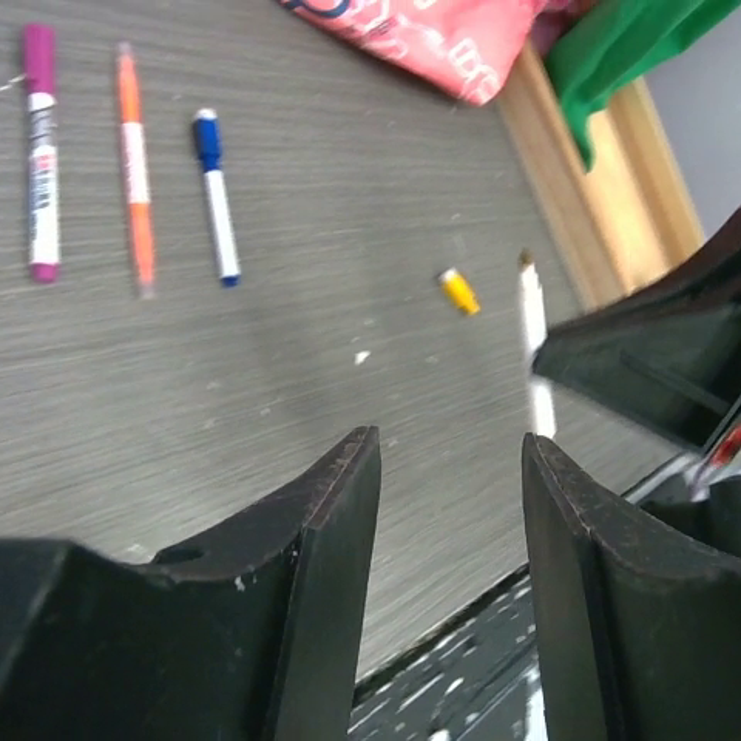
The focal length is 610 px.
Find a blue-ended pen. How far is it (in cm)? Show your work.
Position in the image: (204, 127)
Edges: (203, 110), (229, 286)
Span in the image = √((229 - 203)² + (286 - 110)²) = 178 px
True span ≈ 10.9 cm
Distance from the camera = focal length × true span / span in the image = 610 × 10.9 / 178 = 37.4 cm
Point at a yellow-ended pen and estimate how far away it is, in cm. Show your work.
Position in the image: (454, 284)
Edges: (445, 272), (474, 312)
Span in the image = √((474 - 445)² + (312 - 272)²) = 49 px
True span ≈ 4.0 cm
Distance from the camera = focal length × true span / span in the image = 610 × 4.0 / 49 = 49.8 cm
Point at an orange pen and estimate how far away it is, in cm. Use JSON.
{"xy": [133, 131], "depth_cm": 33.7}
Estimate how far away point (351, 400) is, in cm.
40.4
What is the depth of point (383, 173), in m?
0.470
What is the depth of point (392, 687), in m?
0.378
